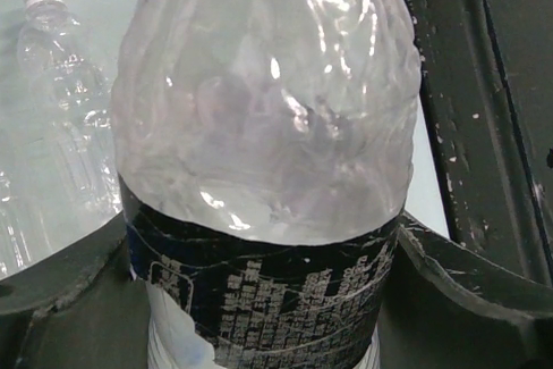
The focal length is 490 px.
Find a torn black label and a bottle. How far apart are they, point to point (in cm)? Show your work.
Torn black label: at (282, 302), depth ≈ 8.0 cm
Bottle: at (269, 81), depth ≈ 6.8 cm
Difference in the image plane ≈ 3.5 cm
Depth difference = 8.0 - 6.8 = 1.2 cm
Distance = sqrt(difference in the image plane^2 + depth difference^2) = sqrt(3.5^2 + 1.2^2) = 3.7 cm
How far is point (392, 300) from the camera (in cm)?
10.3
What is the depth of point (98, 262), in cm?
8.9
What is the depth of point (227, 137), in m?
0.070
